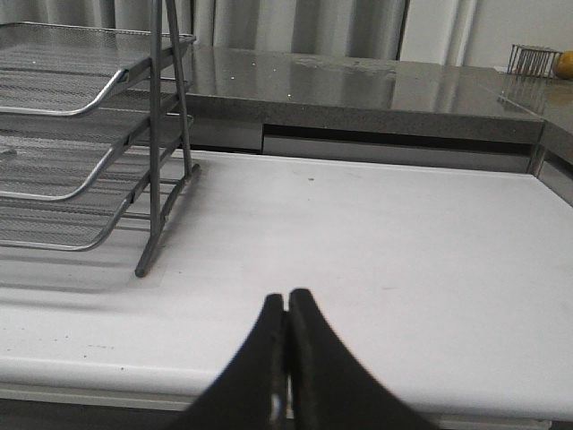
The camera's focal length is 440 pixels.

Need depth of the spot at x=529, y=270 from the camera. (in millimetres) The spot at x=529, y=270 appears at a camera distance of 487 mm.
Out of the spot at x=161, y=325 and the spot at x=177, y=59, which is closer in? Between the spot at x=161, y=325 and the spot at x=177, y=59, the lens is nearest to the spot at x=161, y=325.
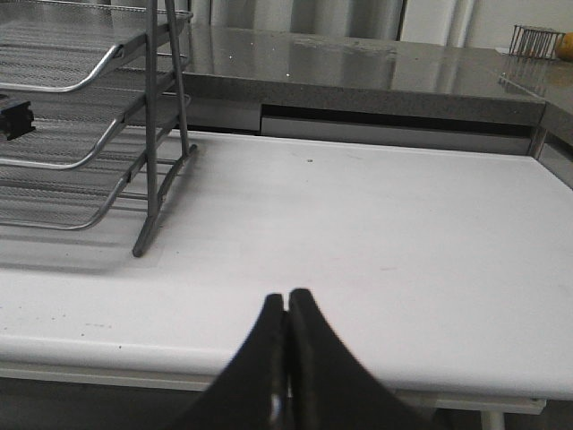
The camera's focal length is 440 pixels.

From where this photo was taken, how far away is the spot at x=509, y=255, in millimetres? The camera is separated from the spot at x=509, y=255 by 478 mm.
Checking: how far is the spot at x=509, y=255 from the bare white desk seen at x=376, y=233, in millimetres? The Euclidean distance from the spot at x=509, y=255 to the bare white desk seen at x=376, y=233 measures 142 mm.
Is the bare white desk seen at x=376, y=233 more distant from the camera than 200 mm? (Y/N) Y
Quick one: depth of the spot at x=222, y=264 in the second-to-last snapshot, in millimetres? The camera sees the spot at x=222, y=264 in the second-to-last snapshot at a depth of 455 mm.
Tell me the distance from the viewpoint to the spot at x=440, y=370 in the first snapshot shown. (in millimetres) The distance between the lens and the spot at x=440, y=370 in the first snapshot shown is 349 mm.
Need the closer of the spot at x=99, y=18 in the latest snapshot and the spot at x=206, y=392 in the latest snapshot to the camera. Measured from the camera, the closer of the spot at x=99, y=18 in the latest snapshot and the spot at x=206, y=392 in the latest snapshot is the spot at x=206, y=392 in the latest snapshot.
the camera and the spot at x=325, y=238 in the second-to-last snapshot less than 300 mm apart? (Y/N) N
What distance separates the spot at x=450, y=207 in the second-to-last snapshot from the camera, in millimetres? The spot at x=450, y=207 in the second-to-last snapshot is at a depth of 616 mm.
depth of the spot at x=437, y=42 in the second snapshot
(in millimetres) Seen from the camera, the spot at x=437, y=42 in the second snapshot lies at a depth of 1200 mm.
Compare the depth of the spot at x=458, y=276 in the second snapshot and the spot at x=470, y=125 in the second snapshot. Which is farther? Of the spot at x=458, y=276 in the second snapshot and the spot at x=470, y=125 in the second snapshot, the more distant from the viewpoint is the spot at x=470, y=125 in the second snapshot.
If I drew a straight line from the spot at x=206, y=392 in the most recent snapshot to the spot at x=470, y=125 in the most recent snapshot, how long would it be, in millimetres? The vector from the spot at x=206, y=392 in the most recent snapshot to the spot at x=470, y=125 in the most recent snapshot has a length of 760 mm.
